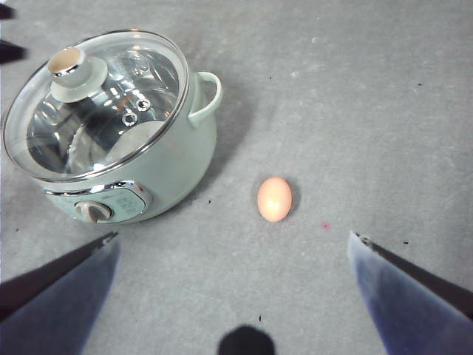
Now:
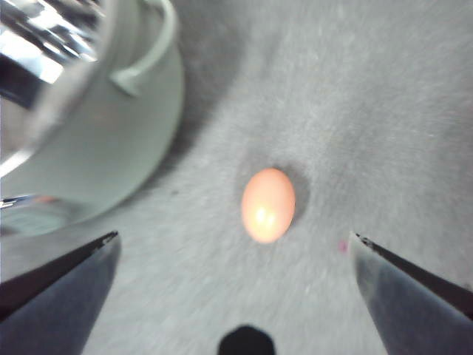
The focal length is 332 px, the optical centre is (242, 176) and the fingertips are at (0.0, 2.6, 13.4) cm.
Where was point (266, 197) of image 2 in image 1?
[273, 192]
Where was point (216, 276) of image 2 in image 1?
[241, 251]
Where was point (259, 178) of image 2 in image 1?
[268, 182]
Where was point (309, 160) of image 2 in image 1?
[299, 176]
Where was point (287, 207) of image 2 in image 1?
[287, 199]
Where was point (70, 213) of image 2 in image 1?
[150, 201]
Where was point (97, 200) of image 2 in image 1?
[165, 195]
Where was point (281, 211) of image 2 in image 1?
[283, 201]
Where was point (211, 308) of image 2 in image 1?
[238, 271]
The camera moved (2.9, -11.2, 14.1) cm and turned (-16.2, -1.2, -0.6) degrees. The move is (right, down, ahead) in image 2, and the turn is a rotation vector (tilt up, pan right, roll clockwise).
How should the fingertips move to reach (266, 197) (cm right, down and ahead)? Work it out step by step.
In image 1: (273, 192)
Lens distortion: small
Corrected for the turn = (273, 192) rotated by (16.2, 1.2, 0.6) degrees = (281, 97)
Disparity in y = 97 − 197 = -100 px
Pixels from centre = 97 − 176 = -79 px
Depth = (focal length × move down − pixels from centre × move ahead) ÷ disparity = (332 × (-11.2) − (-79) × 14.1) ÷ (-100) = (-3718.4 − (-1113.9)) ÷ (-100) = -2604.5 ÷ (-100) = 26.0 cm
Right of the camera = (x − centre x) × depth ÷ focal length = (266 − 242) × 26.0 ÷ 332 = 1.9 cm
Down from the camera = (y − centre y) × depth ÷ focal length = (197 − 176) × 26.0 ÷ 332 = 1.6 cm
From the fingertips = (right, down, depth) − fingertips = (1.9, 1.6, 26.0) − (0.0, 2.6, 13.4) = (1.9, -1.0, 12.6) cm
Between the fingers? no
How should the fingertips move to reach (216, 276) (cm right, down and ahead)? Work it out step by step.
In image 1: (241, 251)
Lens distortion: small
Corrected for the turn = (241, 251) rotated by (16.2, 1.2, 0.6) degrees = (248, 156)
Disparity in y = 156 − 276 = -120 px
Pixels from centre = 156 − 176 = -20 px
Depth = (focal length × move down − pixels from centre × move ahead) ÷ disparity = (332 × (-11.2) − (-20) × 14.1) ÷ (-120) = (-3718.4 − (-282)) ÷ (-120) = -3436.4 ÷ (-120) = 28.6 cm
Right of the camera = (x − centre x) × depth ÷ focal length = (216 − 242) × 28.6 ÷ 332 = -2.2 cm
Down from the camera = (y − centre y) × depth ÷ focal length = (276 − 176) × 28.6 ÷ 332 = 8.6 cm
From the fingertips = (right, down, depth) − fingertips = (-2.2, 8.6, 28.6) − (0.0, 2.6, 13.4) = (-2.2, 6.0, 15.2) cm
Between the fingers? no
